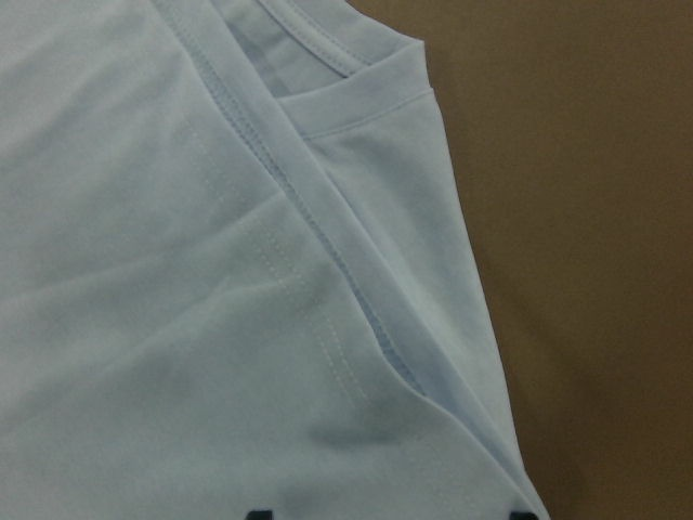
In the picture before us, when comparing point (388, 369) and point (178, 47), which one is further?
point (178, 47)

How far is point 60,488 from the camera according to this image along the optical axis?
167mm

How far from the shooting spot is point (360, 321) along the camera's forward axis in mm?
170

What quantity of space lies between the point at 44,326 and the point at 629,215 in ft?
0.685

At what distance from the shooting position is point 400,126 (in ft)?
0.593

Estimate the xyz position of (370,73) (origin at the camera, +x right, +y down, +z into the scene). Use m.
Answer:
(0.008, -0.068, 0.184)

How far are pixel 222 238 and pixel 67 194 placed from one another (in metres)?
0.062

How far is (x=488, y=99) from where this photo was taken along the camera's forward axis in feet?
0.598

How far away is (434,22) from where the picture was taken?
0.190 meters

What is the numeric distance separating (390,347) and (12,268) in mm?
140

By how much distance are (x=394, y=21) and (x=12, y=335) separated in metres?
0.182

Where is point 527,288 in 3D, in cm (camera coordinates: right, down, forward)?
(6.1, 1.0, 17.0)

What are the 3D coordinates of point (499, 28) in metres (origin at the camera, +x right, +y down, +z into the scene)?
(0.057, -0.086, 0.187)

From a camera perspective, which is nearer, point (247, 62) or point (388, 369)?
point (388, 369)

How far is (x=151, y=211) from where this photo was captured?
7.17 inches

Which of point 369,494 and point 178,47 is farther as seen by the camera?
point 178,47

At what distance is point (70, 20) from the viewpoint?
0.198 metres

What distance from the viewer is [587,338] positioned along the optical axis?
0.166m

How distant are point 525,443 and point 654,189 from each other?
9.8cm

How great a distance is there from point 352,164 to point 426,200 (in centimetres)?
2.9

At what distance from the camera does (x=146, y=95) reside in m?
0.190
